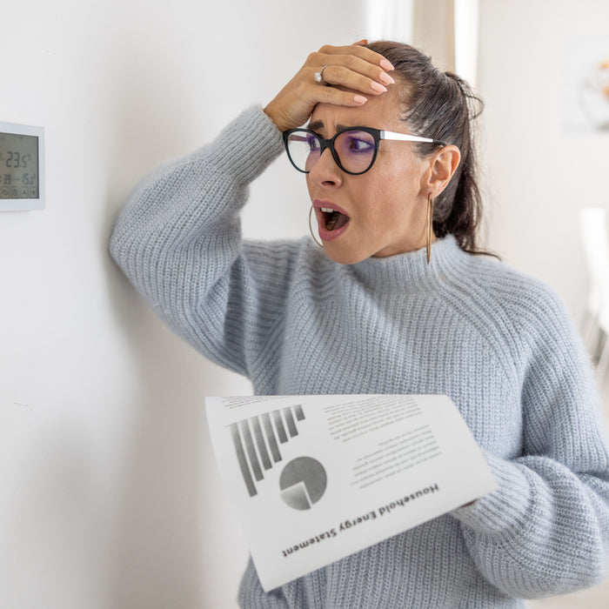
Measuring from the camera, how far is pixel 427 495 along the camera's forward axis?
2.00 feet

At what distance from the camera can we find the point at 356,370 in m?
0.91

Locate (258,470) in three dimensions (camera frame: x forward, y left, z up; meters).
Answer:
(0.63, 0.04, -0.16)

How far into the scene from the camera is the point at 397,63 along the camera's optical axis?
0.90 m

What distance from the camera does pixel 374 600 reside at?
0.86 meters

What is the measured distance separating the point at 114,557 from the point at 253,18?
0.83 metres

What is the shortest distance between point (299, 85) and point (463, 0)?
6.52ft

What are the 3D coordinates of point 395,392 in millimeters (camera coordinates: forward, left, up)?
(891, -120, -117)

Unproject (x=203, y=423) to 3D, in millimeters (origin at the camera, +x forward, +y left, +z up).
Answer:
(1053, 159, -186)

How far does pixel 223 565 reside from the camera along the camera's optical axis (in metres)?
1.13

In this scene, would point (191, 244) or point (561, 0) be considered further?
point (561, 0)

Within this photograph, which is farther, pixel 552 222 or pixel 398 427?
pixel 552 222

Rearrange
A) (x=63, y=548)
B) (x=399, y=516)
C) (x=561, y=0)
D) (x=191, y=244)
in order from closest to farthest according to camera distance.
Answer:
(x=399, y=516) < (x=63, y=548) < (x=191, y=244) < (x=561, y=0)

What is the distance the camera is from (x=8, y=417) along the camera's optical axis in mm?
636

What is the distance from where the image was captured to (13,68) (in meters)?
0.61

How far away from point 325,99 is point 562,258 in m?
3.41

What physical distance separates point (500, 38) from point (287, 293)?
337cm

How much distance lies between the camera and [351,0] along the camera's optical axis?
5.17 ft

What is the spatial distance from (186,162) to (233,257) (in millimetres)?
141

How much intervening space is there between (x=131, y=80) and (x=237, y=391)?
1.96 feet

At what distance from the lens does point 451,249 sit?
39.1 inches

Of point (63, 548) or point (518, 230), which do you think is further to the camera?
point (518, 230)

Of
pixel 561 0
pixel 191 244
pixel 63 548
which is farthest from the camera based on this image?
pixel 561 0
